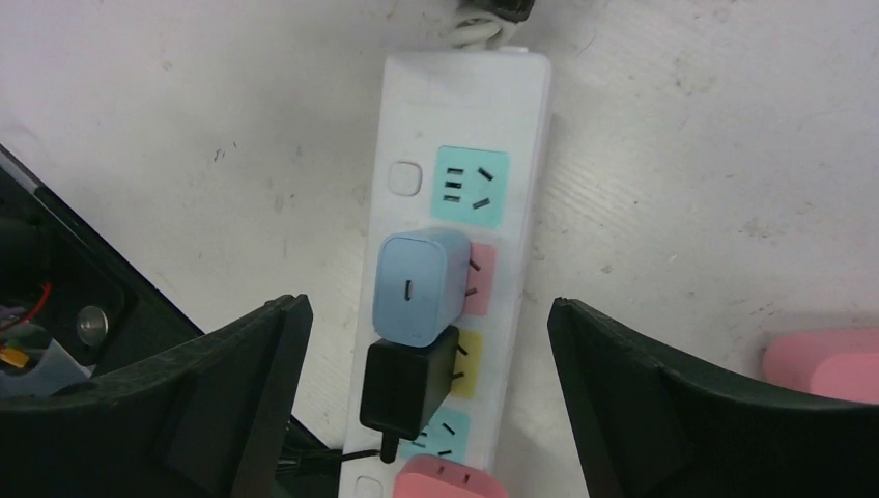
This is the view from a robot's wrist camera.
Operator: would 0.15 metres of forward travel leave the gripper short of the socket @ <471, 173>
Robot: no
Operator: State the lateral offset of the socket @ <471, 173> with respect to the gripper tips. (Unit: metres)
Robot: right: 0.019 metres
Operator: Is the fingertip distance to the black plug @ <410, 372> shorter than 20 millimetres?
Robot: no
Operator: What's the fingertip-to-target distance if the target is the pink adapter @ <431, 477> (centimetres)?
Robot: 10.7 centimetres
